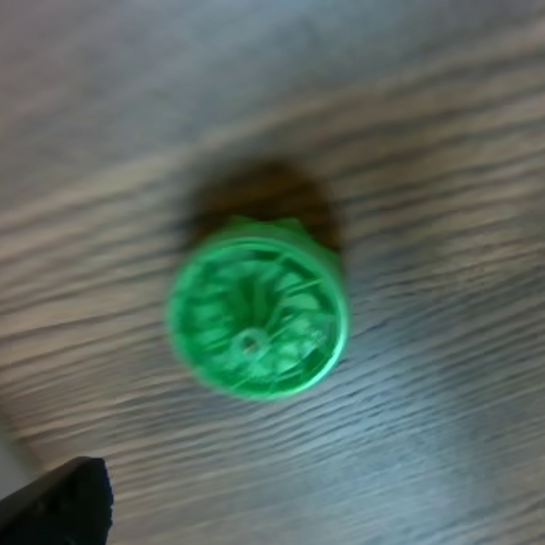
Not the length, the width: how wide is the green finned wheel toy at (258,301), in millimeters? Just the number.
50
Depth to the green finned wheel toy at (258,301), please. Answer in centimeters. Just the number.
14
